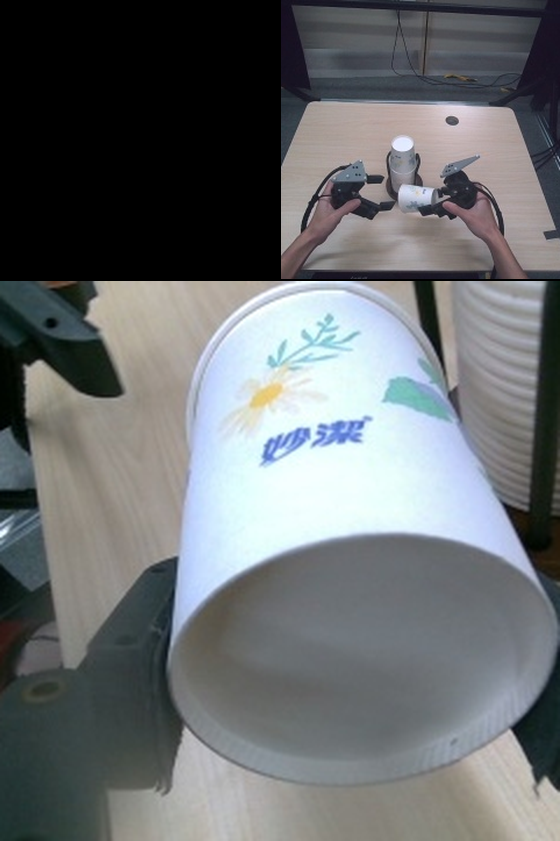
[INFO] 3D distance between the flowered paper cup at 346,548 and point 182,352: 315 mm.
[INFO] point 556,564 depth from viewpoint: 167 mm.
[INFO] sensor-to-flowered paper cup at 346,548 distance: 50 mm.
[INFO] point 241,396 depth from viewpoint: 75 mm.
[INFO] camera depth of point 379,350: 78 mm.
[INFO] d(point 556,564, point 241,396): 137 mm.
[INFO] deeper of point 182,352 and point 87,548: Point 182,352.
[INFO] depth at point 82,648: 240 mm.
